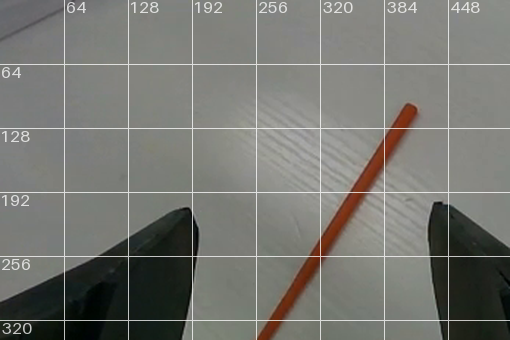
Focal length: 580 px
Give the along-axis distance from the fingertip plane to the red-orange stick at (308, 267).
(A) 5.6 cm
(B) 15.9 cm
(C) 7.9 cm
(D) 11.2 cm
(A)
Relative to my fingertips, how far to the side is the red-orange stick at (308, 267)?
Left: 0.6 cm
